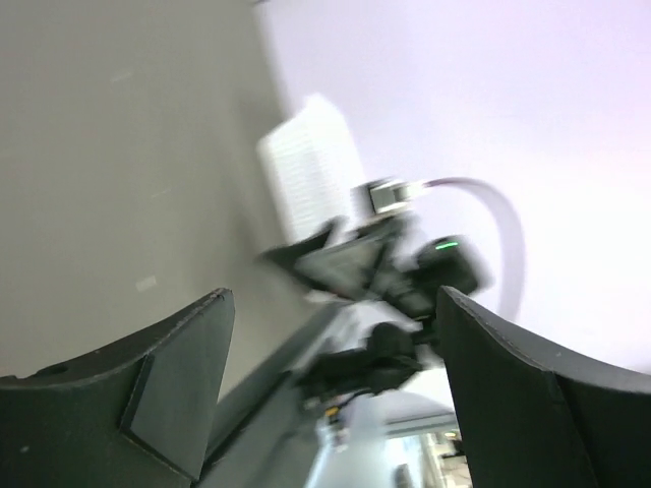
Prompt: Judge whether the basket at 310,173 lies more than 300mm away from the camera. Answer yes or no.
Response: Yes.

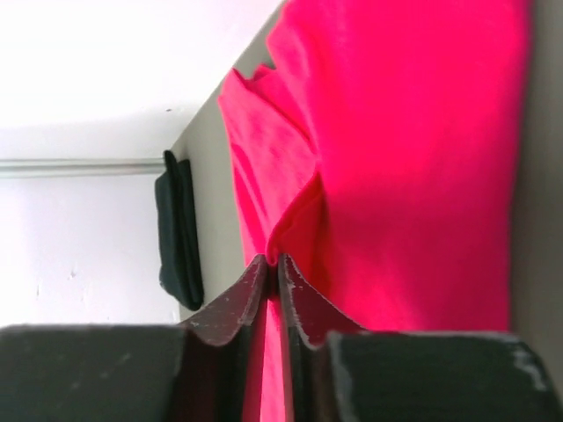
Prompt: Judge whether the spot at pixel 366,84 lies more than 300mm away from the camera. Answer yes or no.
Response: No.

